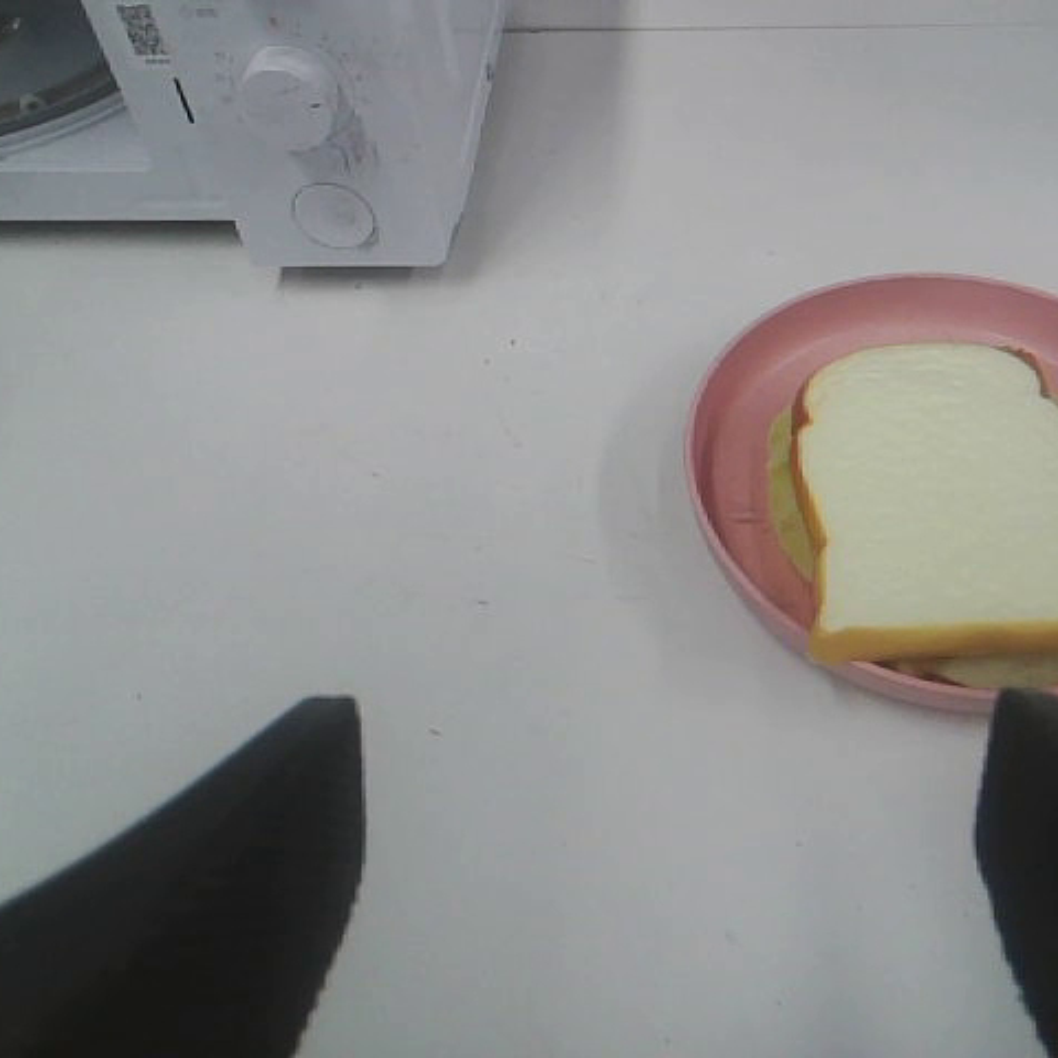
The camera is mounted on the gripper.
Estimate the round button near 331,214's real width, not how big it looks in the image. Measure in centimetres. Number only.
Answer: 3.6
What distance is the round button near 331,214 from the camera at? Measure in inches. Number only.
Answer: 19.6
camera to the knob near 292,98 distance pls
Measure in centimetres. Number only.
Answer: 43.4
